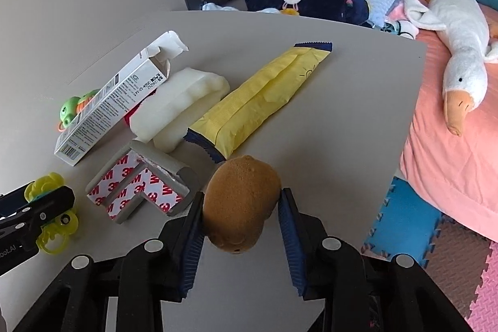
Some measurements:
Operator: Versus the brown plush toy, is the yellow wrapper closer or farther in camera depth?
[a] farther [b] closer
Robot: a
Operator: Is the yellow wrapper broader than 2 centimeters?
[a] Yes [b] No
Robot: a
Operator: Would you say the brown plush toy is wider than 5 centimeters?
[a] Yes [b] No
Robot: b
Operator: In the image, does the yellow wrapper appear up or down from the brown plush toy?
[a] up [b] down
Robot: a
